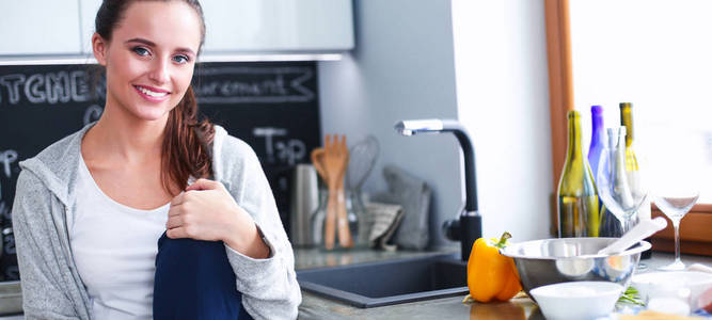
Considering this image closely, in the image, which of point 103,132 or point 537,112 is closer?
point 103,132

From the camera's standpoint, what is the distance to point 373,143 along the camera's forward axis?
235 centimetres

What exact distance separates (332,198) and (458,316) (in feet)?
3.48

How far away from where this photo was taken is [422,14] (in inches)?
80.0

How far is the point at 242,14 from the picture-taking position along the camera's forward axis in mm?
2182

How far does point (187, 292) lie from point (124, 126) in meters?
0.44

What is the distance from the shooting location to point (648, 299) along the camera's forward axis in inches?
42.2

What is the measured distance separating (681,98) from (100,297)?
4.00 feet

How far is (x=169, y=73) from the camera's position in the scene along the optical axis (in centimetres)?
139

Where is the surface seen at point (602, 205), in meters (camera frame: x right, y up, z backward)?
(0.50, -0.09, -1.59)

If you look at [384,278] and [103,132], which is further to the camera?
[384,278]

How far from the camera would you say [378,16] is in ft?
7.33

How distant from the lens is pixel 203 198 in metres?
1.27

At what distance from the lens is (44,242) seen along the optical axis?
4.45ft

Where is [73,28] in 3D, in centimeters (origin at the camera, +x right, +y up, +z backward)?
(-73, 34, -204)

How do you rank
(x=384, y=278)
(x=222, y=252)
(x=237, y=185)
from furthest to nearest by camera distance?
(x=384, y=278)
(x=237, y=185)
(x=222, y=252)

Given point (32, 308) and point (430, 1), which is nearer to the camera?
point (32, 308)

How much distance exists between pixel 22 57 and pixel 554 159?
4.56 ft

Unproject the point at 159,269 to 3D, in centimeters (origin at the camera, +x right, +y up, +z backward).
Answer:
(-30, -17, -122)

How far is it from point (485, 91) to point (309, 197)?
0.68 meters

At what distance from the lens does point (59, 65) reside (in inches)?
94.3

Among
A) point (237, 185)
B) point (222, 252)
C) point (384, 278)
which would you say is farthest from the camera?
point (384, 278)

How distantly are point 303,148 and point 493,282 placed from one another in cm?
148
